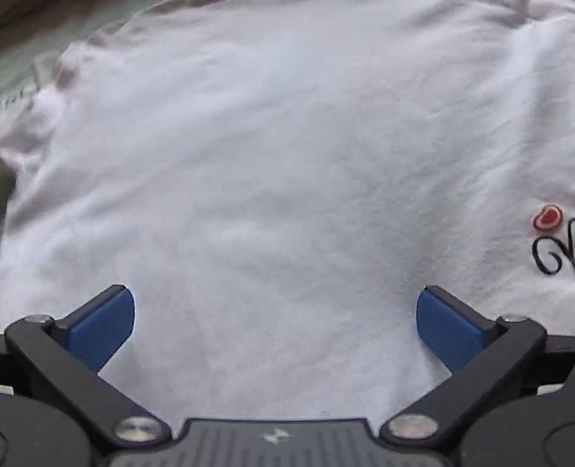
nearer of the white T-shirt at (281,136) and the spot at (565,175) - The spot at (565,175).
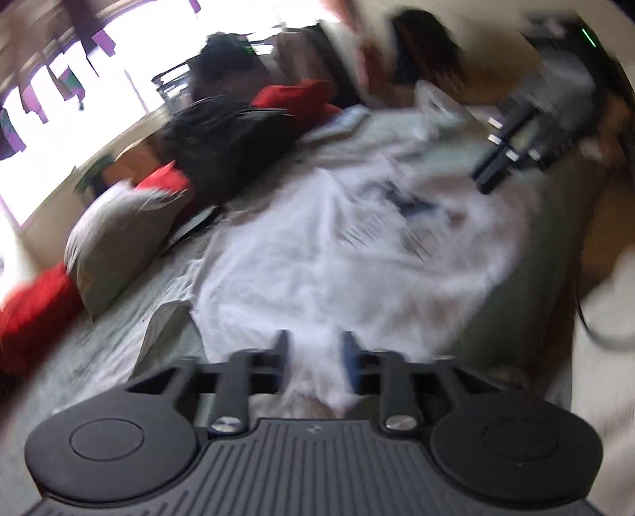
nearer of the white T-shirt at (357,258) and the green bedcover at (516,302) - The green bedcover.
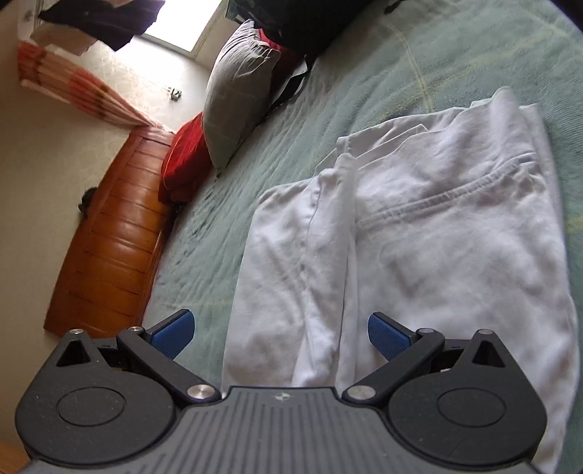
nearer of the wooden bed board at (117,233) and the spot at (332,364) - The spot at (332,364).
